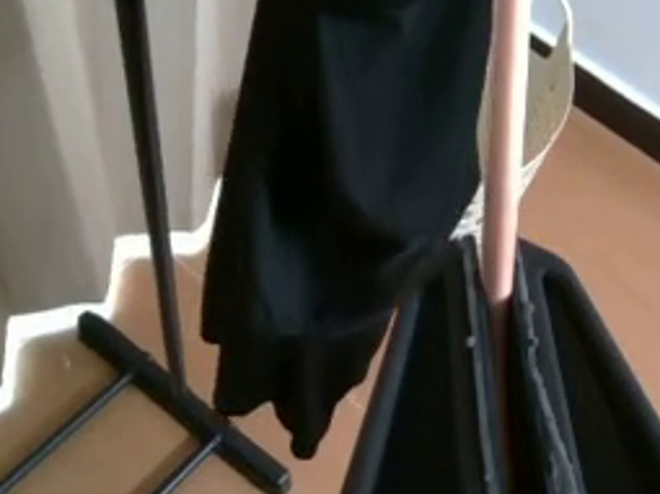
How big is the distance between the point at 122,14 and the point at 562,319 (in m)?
0.59

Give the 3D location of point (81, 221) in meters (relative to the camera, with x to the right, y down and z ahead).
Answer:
(-0.316, -0.032, 1.135)

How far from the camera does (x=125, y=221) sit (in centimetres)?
128.8

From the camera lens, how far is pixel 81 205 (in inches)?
43.96

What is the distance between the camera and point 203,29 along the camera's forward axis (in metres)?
1.10

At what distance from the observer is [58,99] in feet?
3.21

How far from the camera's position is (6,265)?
1.13 metres

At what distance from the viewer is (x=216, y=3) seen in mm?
1087

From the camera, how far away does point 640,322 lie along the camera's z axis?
1380mm

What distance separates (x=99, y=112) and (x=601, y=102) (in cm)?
96.6

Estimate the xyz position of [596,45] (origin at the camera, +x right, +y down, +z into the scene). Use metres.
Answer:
(0.495, -0.375, 1.548)

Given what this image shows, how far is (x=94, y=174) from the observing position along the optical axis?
44.28 inches

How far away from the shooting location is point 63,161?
103.3 centimetres

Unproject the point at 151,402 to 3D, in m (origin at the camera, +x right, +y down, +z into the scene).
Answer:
(-0.252, 0.223, 1.232)
